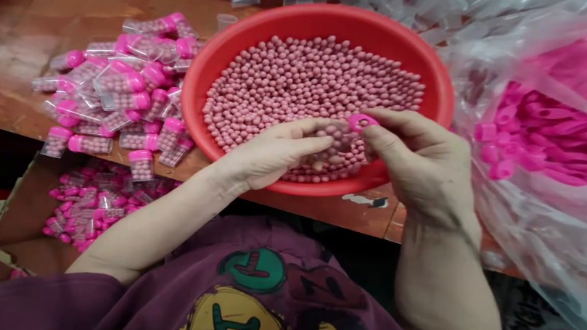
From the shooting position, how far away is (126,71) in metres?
0.303

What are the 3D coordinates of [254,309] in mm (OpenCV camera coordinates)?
(-33, 169, 192)

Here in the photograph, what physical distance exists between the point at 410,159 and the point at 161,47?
40.0cm

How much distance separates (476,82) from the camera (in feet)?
1.536

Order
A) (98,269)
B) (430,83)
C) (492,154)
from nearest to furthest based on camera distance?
1. (98,269)
2. (430,83)
3. (492,154)

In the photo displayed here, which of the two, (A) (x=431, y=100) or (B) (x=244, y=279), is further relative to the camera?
(A) (x=431, y=100)

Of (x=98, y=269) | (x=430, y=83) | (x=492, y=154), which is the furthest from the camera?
(x=492, y=154)

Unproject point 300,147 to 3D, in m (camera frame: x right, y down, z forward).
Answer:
(0.005, -0.022, 0.230)

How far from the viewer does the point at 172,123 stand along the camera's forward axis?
0.328 metres

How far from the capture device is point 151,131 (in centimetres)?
34.6

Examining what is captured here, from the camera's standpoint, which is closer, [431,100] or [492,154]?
[431,100]

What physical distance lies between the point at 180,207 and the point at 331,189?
17.5cm

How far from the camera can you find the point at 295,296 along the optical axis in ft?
0.756

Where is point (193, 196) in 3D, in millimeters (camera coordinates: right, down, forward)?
(-102, 43, 219)

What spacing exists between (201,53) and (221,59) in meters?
0.033

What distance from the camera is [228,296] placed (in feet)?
0.621

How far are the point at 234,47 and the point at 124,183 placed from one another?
1.774 feet

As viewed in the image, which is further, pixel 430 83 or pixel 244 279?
pixel 430 83

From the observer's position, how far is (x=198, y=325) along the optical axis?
0.489ft

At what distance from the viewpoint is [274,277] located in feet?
0.806

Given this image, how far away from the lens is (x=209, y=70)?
30.1 centimetres

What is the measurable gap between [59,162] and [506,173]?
912mm

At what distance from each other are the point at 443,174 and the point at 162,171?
1.206 feet
